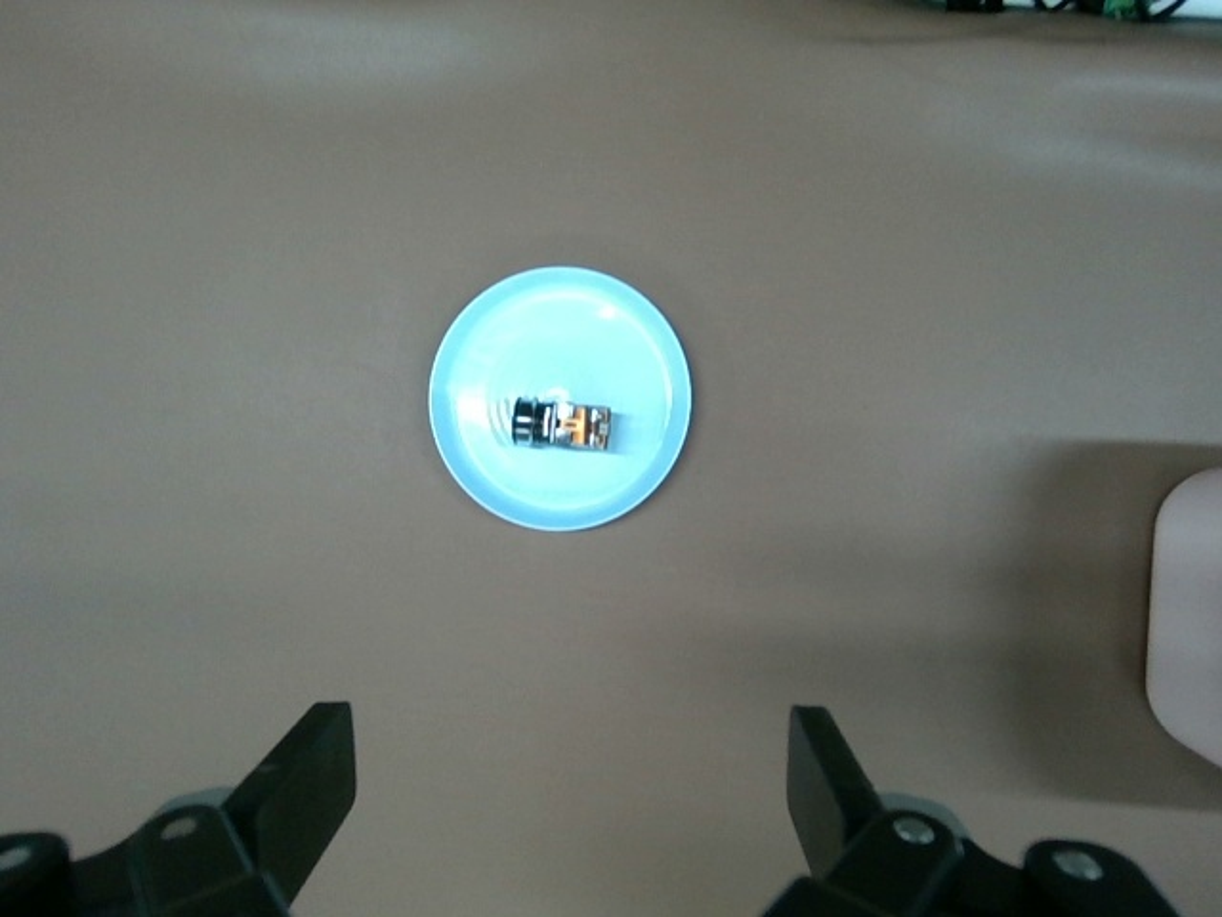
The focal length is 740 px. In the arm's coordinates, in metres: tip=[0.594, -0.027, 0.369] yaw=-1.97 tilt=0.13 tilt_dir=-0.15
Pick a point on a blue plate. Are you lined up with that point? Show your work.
Blue plate: at (575, 335)
Where the gripper would land: (621, 571)
Offset right in the picture: about -0.030 m
Offset up in the picture: about 0.172 m
Picture right, in the arm's axes = (cos(yaw), sin(yaw)) = (cos(-1.97), sin(-1.97)) = (-0.389, -0.921)
Picture up, in the arm's axes = (-sin(yaw), cos(yaw)) = (0.921, -0.389)
Move = offset right * picture right + offset up * picture up = -0.030 * (-0.389, -0.921) + 0.172 * (0.921, -0.389) = (0.170, -0.039) m
Target = tip + move = (0.594, -0.027) + (0.170, -0.039) = (0.764, -0.066) m
Distance to move = sqrt(0.170^2 + (-0.039)^2) = 0.174 m
Lined up (within 0.02 m)? 0.174 >= 0.02, so no
